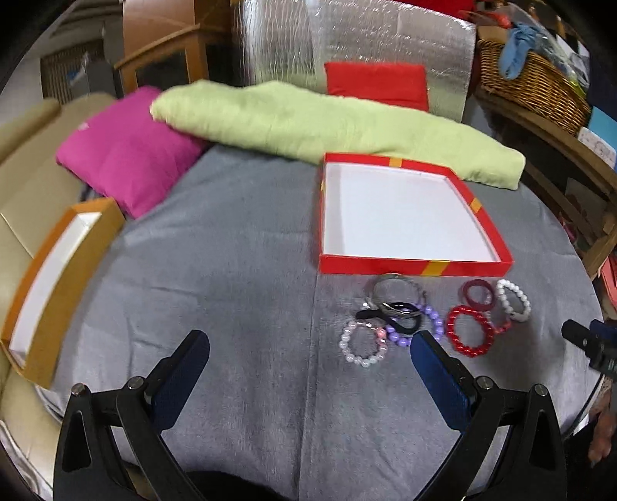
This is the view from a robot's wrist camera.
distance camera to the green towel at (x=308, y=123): 40 cm
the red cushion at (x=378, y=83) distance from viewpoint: 68 cm
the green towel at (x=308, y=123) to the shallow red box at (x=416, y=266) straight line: 34 cm
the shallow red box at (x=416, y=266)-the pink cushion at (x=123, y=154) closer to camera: The shallow red box
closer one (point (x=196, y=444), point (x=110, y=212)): Point (x=196, y=444)
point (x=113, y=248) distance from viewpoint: 31 cm
